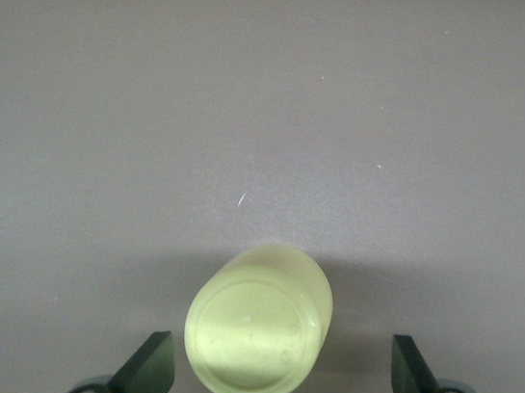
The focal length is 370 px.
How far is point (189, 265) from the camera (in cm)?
23.6
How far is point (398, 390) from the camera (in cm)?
13.7
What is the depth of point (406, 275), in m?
0.237
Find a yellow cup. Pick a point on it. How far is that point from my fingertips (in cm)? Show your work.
Where the fingertips would meet: pixel (286, 344), depth ~ 16.4 cm
Yellow cup: pixel (257, 320), depth ~ 15.1 cm
Forward = object depth - fingertip depth = 15.1 - 16.4 = -1.3 cm
Right of the fingertips ~ -1.1 cm
Down from the fingertips ~ -1.5 cm
Total distance = sqrt(forward**2 + right**2 + down**2) = sqrt((-1.3)**2 + (-1.1)**2 + (-1.5)**2) = 2.3 cm
